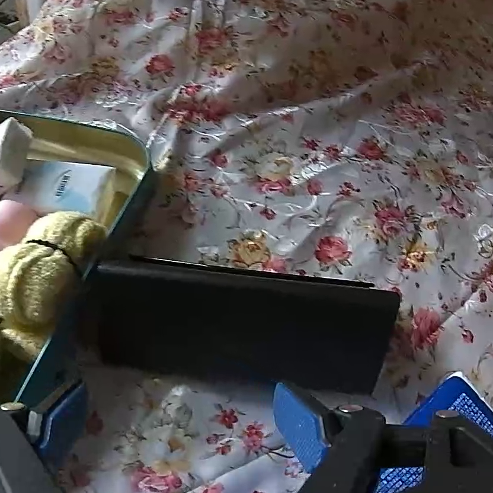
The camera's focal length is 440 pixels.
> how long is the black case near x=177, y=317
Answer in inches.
6.5 in or so.
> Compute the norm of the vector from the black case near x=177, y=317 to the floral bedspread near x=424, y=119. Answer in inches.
That's roughly 12.2 in.
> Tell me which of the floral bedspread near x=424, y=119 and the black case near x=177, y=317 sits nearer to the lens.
The black case is the nearer one.
